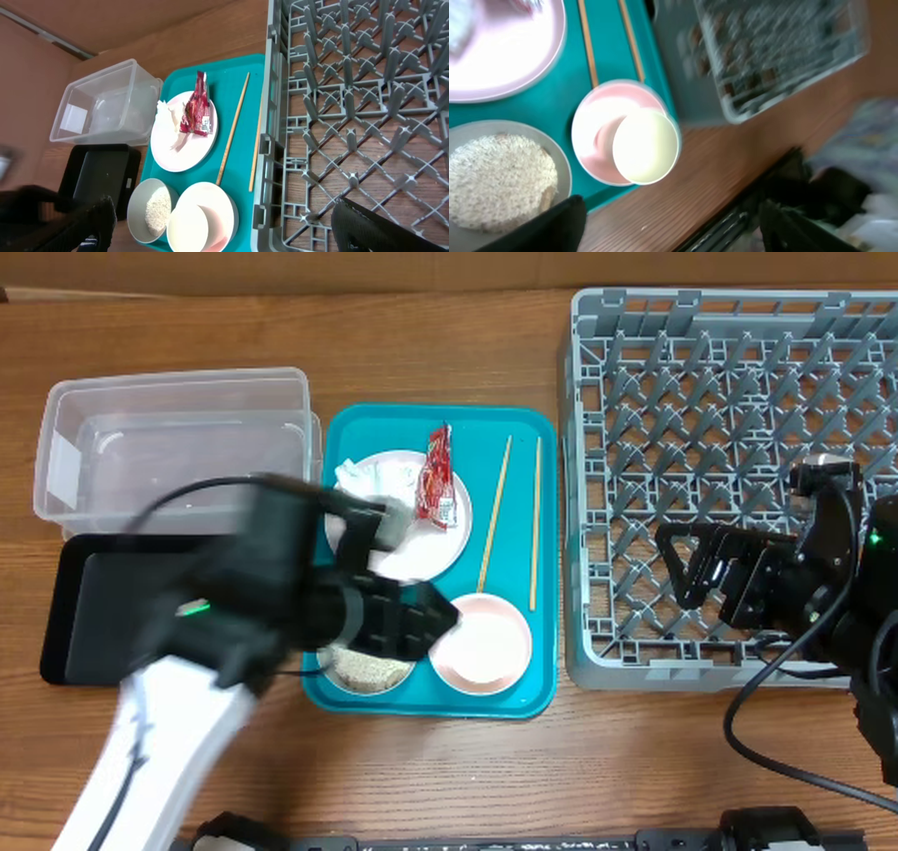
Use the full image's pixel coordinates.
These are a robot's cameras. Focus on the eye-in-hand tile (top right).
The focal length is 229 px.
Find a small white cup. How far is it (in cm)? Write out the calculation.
Pixel: (645, 145)
Endpoints: (634, 183), (658, 111)
Apparent size = sqrt((658 - 634)^2 + (183 - 111)^2) = 76 px
Real size: about 9.8 cm
Depth = focal length * real size / apparent size = 229 * 9.8 / 76 = 29.5 cm
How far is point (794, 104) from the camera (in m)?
0.538
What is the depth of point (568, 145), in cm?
26.8
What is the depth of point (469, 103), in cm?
21.5
